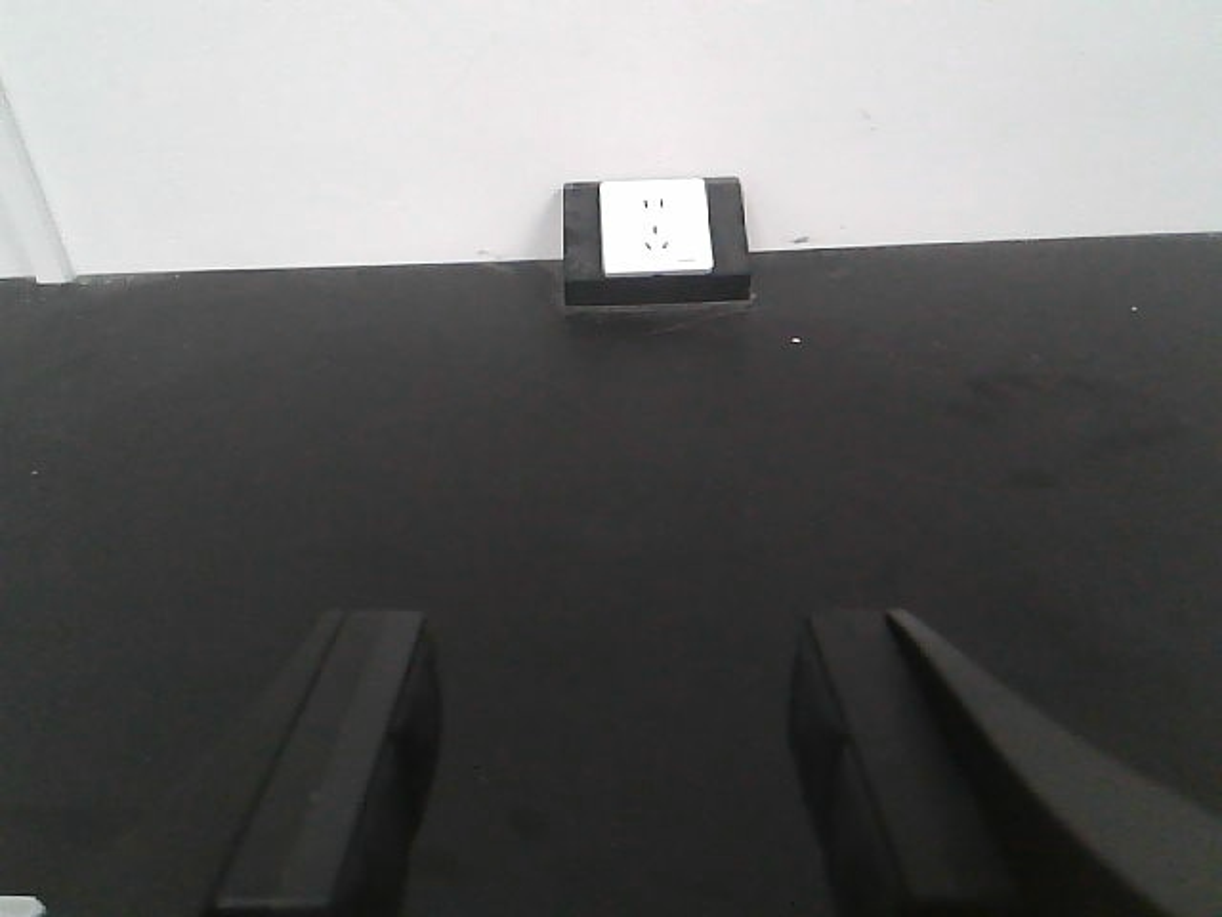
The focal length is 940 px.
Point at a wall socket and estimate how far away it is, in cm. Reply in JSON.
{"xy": [655, 218], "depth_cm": 74.4}
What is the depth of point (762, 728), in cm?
42.0
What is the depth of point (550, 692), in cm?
44.0
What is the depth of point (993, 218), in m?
0.796
